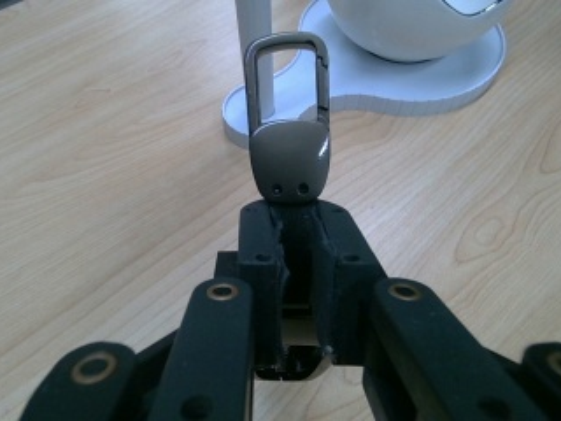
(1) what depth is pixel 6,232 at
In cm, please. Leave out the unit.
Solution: 24.1
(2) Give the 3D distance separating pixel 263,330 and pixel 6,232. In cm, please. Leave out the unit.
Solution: 24.0
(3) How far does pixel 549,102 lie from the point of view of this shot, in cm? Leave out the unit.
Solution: 30.6
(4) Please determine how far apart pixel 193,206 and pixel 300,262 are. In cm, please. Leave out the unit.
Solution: 16.0
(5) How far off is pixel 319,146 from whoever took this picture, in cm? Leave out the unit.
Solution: 11.3
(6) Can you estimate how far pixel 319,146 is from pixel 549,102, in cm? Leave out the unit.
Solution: 28.1
